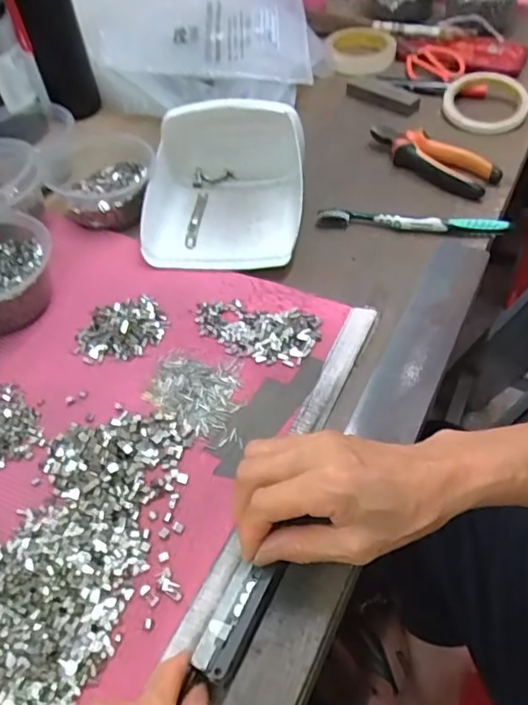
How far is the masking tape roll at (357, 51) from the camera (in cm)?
78.7
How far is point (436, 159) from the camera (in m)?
0.606
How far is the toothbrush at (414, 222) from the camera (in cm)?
56.5
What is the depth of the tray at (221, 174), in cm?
54.8
